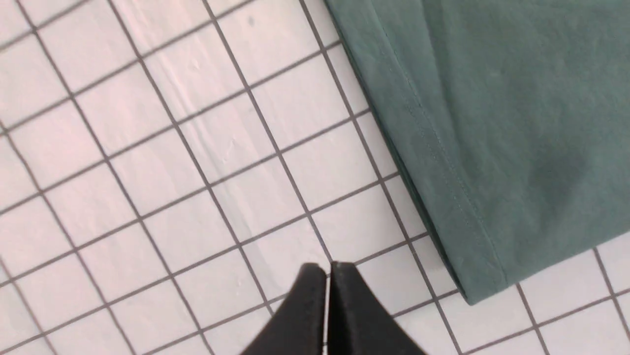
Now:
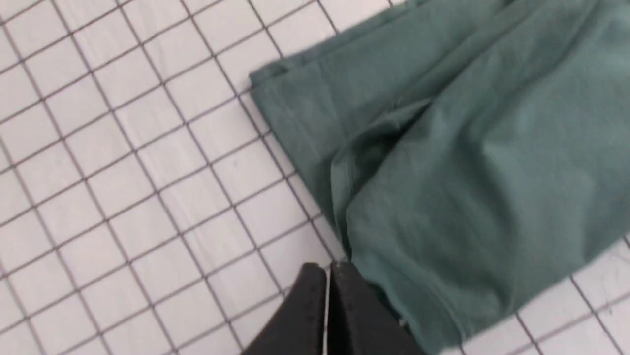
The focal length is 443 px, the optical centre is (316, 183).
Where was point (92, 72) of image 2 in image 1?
out of view
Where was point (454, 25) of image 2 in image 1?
out of view
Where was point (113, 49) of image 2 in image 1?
out of view
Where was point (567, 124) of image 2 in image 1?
out of view
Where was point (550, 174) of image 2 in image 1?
out of view
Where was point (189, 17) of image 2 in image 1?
out of view
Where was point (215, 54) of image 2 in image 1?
out of view
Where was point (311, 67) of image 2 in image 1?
out of view
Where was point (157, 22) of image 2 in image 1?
out of view
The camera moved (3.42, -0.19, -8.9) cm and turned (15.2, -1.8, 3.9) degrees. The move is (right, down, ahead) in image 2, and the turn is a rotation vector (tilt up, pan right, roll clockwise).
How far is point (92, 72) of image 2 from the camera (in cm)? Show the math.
Same point in image 1: out of view, so can't triangulate
Estimated depth ≈ 36.6 cm
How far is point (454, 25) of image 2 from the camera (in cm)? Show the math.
Same point in image 1: out of view, so can't triangulate
Estimated depth ≈ 33.3 cm
